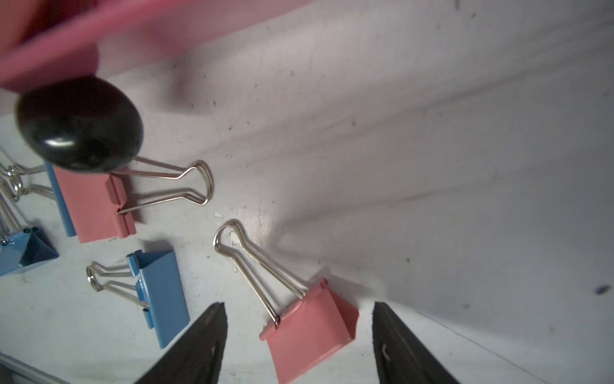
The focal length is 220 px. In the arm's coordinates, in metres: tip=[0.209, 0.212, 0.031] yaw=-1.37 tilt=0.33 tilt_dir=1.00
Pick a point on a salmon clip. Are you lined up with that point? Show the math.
Salmon clip: at (309, 328)
Going straight down, the gripper lands at: (305, 300)
Gap right in the picture ≈ 0.002 m
Gap up in the picture ≈ -0.011 m
Picture right, in the arm's axes = (cos(yaw), sin(yaw)) = (cos(-1.37), sin(-1.37)) = (0.199, -0.980)
Picture up, in the arm's axes = (-sin(yaw), cos(yaw)) = (0.980, 0.199)
Move = gap right · picture right + gap up · picture up = 0.002 · (0.199, -0.980) + (-0.011) · (0.980, 0.199) = (-0.010, -0.004) m
Goal = tip + move = (0.209, 0.212) + (-0.010, -0.004) = (0.199, 0.208) m
Distance to move = √((-0.010)² + (-0.004)²) = 0.011 m
Lined up (within 0.02 m)? 0.011 < 0.02, so yes
